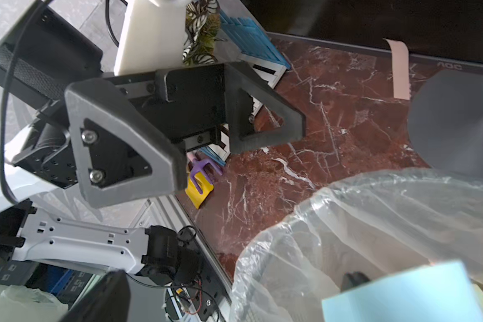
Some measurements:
Checking the pink sticky note at 401,77 against the light blue sticky note at 409,321, the one nearer my gripper is the light blue sticky note.
